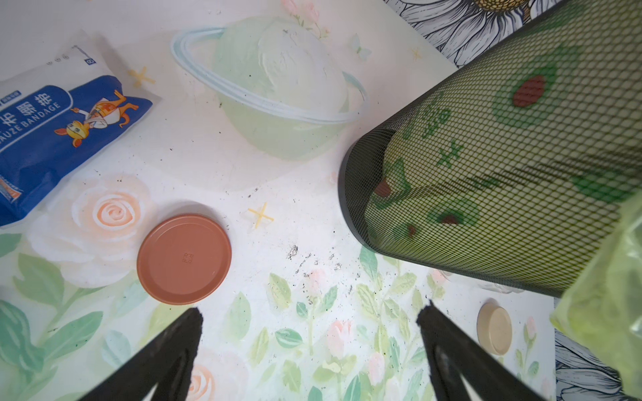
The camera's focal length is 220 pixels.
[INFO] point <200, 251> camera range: 8.7 in
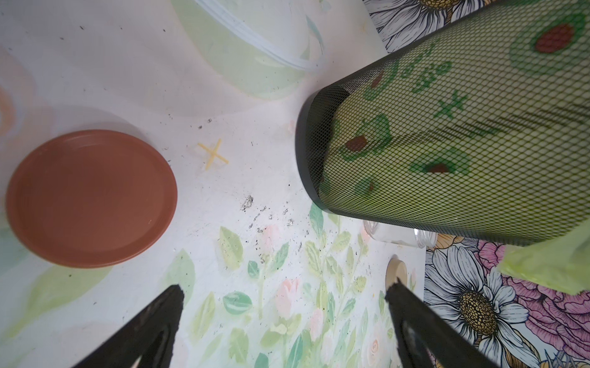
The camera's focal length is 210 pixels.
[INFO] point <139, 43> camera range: 6.1 in
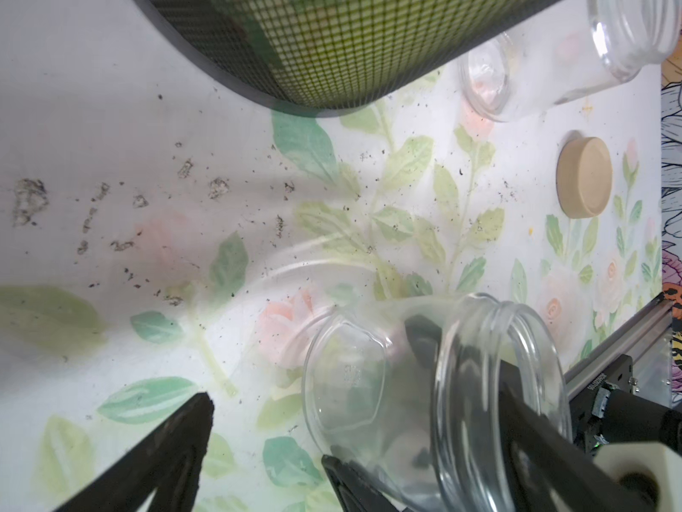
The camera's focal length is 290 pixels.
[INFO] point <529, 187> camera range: 10.7 in
